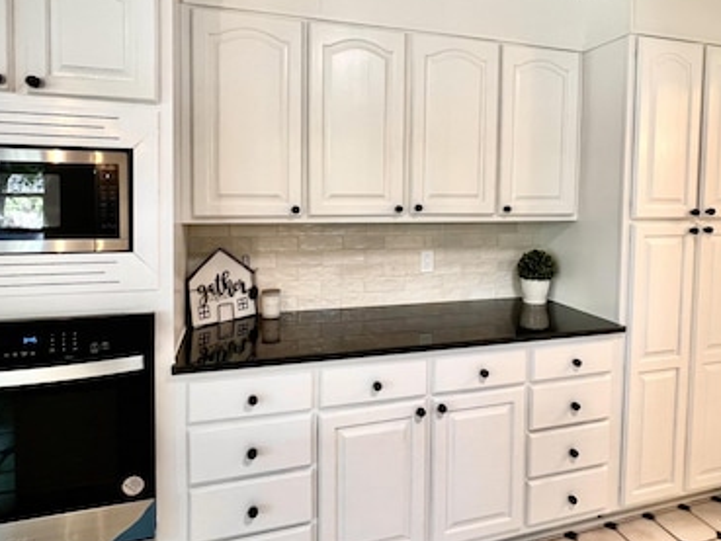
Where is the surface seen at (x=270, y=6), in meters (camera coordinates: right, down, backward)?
(-0.36, -1.08, -1.97)

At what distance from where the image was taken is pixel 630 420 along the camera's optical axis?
7.40ft

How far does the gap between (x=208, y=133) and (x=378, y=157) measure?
70 centimetres

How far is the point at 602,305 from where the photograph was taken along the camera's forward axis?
2.29 metres

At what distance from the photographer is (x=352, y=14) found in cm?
204

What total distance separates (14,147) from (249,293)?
3.52 feet

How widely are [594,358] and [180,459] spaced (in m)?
1.71

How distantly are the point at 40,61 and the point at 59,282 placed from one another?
680 millimetres

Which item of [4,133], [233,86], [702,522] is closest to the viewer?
[4,133]

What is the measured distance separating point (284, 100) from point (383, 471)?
153 centimetres

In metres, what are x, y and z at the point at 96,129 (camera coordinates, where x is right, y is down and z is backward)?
(-0.82, -0.46, -1.63)

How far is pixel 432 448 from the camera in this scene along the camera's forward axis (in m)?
2.04

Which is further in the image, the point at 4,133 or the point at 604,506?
the point at 604,506

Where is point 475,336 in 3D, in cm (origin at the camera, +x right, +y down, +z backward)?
(49, 26, -205)

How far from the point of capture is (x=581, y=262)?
244cm

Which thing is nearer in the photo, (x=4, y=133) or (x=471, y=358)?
(x=4, y=133)

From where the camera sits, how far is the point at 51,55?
157 centimetres

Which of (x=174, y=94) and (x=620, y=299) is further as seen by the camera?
(x=620, y=299)

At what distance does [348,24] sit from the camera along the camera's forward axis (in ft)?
6.72

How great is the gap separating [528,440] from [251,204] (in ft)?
5.06

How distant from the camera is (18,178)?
1.60m

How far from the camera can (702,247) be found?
7.30ft

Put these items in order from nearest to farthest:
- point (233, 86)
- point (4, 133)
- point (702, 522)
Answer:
point (4, 133), point (233, 86), point (702, 522)
